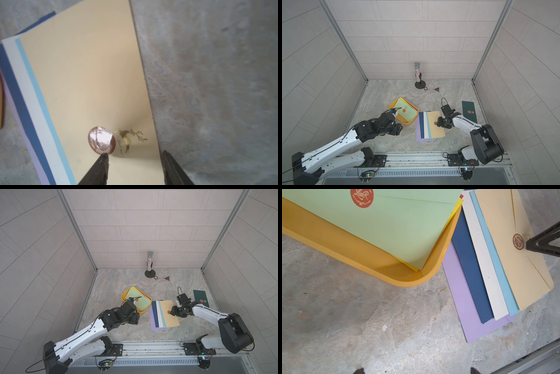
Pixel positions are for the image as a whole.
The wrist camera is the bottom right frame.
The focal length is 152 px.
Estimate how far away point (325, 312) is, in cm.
21.0
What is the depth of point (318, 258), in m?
0.211
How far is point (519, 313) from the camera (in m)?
0.289
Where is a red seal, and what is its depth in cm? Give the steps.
Location: (362, 193)
Edges: (350, 193), (373, 193)
Size in pixels = 373 - 350 = 23 px
True size: about 2.9 cm
Depth = focal length * true size / size in pixels = 152 * 2.9 / 23 = 19.2 cm
